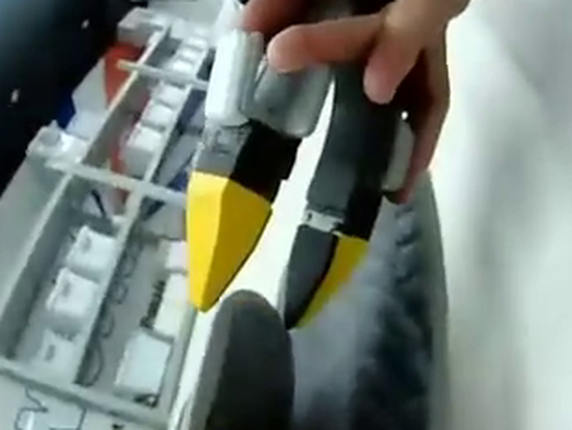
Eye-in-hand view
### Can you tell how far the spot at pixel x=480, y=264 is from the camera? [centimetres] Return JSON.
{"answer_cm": 16.6}

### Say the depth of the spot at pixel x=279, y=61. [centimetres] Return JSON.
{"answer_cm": 11.9}

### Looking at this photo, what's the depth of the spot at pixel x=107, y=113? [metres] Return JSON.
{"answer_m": 3.026}

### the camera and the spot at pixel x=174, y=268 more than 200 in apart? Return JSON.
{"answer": false}

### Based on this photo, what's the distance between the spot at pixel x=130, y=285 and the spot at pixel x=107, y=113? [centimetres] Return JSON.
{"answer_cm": 148.5}

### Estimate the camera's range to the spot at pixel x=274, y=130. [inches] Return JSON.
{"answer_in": 4.9}

